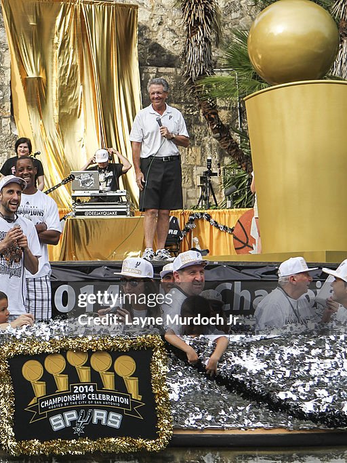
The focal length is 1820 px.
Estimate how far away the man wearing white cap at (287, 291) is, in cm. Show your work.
Edges: (285, 260), (285, 326)
True size ≈ 30.9 cm
Size in pixels = 326 − 260 = 66 px
Depth = focal length × true size / size in pixels = 1820 × 30.9 / 66 = 852.1 cm
